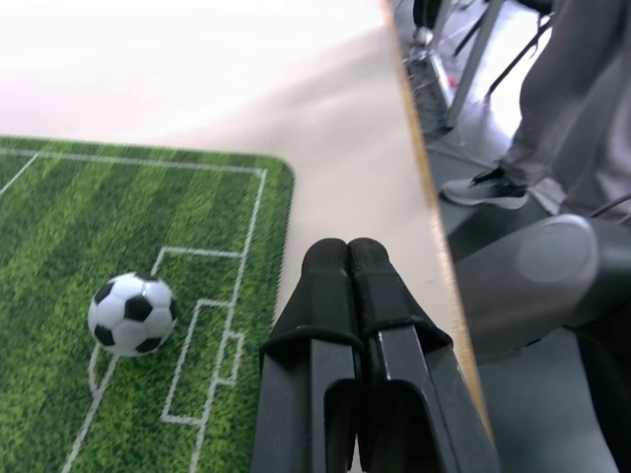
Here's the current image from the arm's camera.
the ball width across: 1.0 in.
